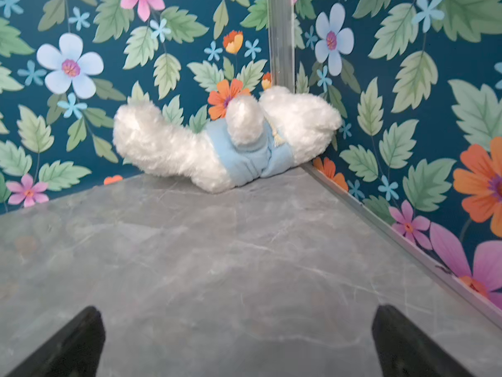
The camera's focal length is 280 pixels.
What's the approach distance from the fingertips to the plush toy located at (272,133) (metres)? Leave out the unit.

0.28

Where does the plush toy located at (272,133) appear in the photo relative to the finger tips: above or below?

above

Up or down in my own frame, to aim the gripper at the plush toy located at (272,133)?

down

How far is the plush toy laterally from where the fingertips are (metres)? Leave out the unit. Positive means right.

0.05

